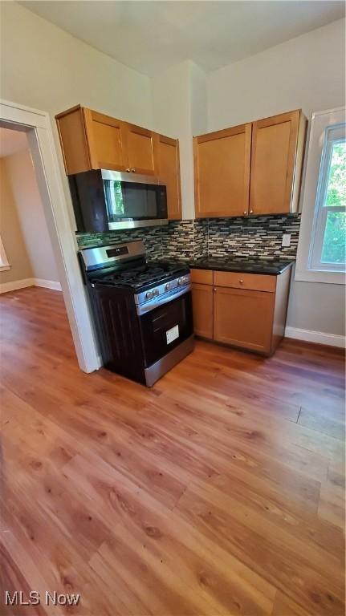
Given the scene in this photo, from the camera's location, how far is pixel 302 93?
2135 millimetres

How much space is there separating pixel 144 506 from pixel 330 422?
51.4 inches

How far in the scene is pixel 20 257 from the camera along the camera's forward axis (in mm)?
5629

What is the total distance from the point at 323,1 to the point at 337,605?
3.29m

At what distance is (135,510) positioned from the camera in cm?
125

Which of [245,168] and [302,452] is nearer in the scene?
[302,452]

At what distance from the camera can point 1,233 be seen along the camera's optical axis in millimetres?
5324

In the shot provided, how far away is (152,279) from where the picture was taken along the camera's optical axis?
198cm

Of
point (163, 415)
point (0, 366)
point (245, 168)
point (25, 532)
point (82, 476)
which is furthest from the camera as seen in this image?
point (0, 366)

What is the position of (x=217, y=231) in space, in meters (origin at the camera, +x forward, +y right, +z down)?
(2.86, 0.51, -0.88)

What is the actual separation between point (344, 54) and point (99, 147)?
2.02m

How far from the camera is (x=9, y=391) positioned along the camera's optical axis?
2.23 metres

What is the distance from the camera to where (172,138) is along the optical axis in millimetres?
2492

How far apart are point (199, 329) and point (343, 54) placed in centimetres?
256

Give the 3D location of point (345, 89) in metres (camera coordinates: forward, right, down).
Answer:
(1.98, 1.37, -1.73)

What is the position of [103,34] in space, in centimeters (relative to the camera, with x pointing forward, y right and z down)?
(188, -52, -205)

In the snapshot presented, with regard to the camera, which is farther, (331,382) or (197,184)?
(197,184)

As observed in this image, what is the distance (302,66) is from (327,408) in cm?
275

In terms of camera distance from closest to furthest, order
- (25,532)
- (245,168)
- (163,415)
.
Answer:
1. (25,532)
2. (163,415)
3. (245,168)

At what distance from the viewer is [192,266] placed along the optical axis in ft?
8.36

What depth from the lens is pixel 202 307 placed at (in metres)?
2.64

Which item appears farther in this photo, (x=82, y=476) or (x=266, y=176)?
(x=266, y=176)

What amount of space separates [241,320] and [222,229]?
1080 mm
